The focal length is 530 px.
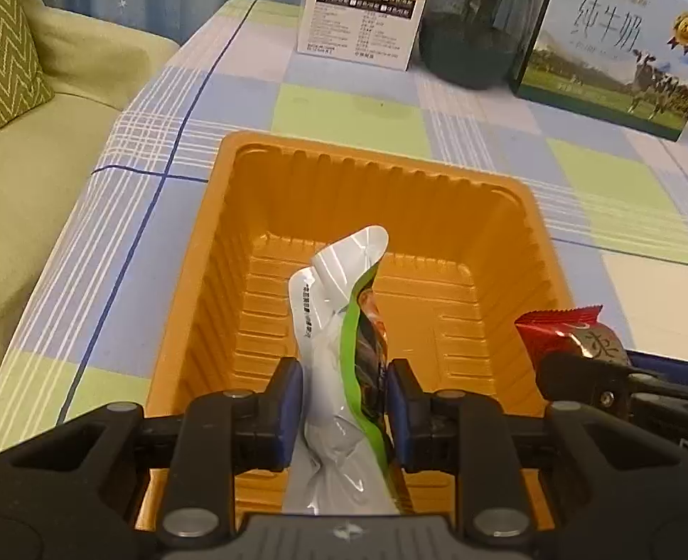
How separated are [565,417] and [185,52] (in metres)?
0.56

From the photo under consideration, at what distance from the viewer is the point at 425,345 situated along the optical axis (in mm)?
328

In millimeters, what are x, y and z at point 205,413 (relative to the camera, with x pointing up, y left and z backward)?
(-25, 25, -93)

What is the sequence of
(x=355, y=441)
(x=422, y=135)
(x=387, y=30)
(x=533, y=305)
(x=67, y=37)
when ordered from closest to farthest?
(x=355, y=441) → (x=533, y=305) → (x=422, y=135) → (x=387, y=30) → (x=67, y=37)

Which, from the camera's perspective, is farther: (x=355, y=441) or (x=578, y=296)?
(x=578, y=296)

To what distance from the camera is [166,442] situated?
94 mm

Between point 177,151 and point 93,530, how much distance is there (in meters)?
0.39

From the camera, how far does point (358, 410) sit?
132mm

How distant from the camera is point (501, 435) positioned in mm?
86

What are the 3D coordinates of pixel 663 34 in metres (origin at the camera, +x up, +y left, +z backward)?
(0.303, -0.407, -0.530)

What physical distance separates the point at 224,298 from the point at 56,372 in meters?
0.11

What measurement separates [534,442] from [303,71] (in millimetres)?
523

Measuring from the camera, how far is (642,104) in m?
0.60

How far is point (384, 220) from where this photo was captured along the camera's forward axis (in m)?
0.36

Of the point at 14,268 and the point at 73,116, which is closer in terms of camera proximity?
the point at 14,268

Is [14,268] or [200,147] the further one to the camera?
[14,268]

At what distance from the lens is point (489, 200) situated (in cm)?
35.5

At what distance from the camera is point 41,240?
2.467 feet

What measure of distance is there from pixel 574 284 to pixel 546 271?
0.373ft

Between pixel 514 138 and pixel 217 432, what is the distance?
1.708 ft

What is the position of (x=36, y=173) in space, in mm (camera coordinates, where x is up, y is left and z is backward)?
(182, 557, -831)

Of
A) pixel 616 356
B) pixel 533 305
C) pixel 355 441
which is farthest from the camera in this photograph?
pixel 533 305

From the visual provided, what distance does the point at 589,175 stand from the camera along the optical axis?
51.5cm
